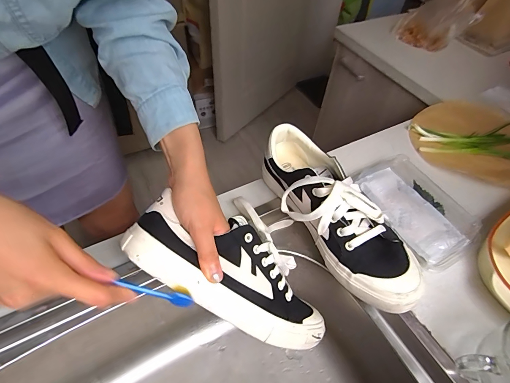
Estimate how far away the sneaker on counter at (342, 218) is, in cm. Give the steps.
Endpoints: (270, 131), (410, 311)
True size ≈ 29.1 cm
Size in pixels = √((410 - 270)² + (311 - 131)²) = 228 px
Focal length ≈ 310 px
Distance from the camera = focal length · true size / size in pixels = 310 · 29.1 / 228 = 39.6 cm
